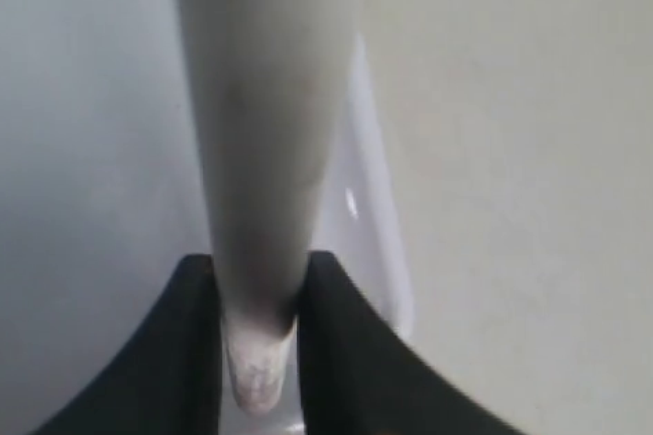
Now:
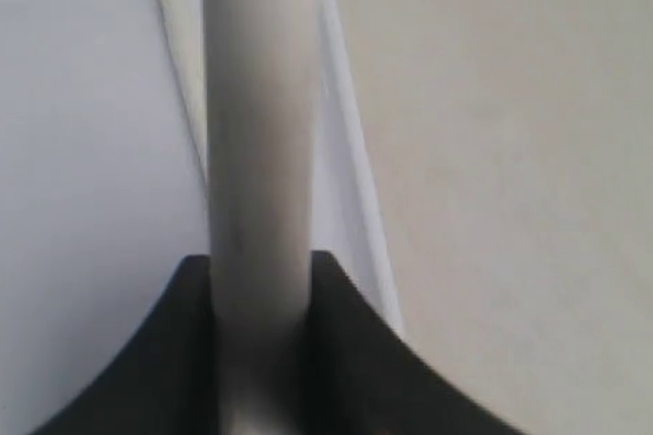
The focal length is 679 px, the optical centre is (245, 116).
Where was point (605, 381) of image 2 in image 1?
[587, 334]
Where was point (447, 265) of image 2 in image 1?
[437, 192]
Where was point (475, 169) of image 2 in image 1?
[498, 63]
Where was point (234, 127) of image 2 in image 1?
moved
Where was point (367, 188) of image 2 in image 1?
[353, 80]
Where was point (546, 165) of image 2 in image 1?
[586, 65]
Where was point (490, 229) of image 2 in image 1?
[500, 147]
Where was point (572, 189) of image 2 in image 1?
[608, 101]
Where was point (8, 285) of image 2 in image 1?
out of view
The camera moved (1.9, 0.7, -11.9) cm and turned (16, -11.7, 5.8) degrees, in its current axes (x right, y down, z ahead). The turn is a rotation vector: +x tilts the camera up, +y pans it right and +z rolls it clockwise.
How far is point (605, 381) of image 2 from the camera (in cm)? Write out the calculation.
Same point in image 1: (587, 334)
Lens distortion: small
Without the rotation = (587, 334) rotated by (-16, 11.7, -5.8) degrees = (898, 570)
Disparity in x = 898 - 605 = 293 px
Pixels from centre = 898 - 245 = 653 px
Depth = (focal length * move right - pixels from centre * move ahead) / disparity = (679 * 1.9 - 653 * (-11.9)) / 293 = (1290.1 - (-7770.7)) / 293 = 9060.8 / 293 = 30.9 cm
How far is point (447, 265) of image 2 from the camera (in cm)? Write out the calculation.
Same point in image 1: (437, 192)
Lens distortion: small
Without the rotation = (437, 192) rotated by (-16, 11.7, -5.8) degrees = (639, 381)
Disparity in x = 639 - 447 = 192 px
Pixels from centre = 639 - 245 = 394 px
Depth = (focal length * move right - pixels from centre * move ahead) / disparity = (679 * 1.9 - 394 * (-11.9)) / 192 = (1290.1 - (-4688.6)) / 192 = 5978.7 / 192 = 31.1 cm
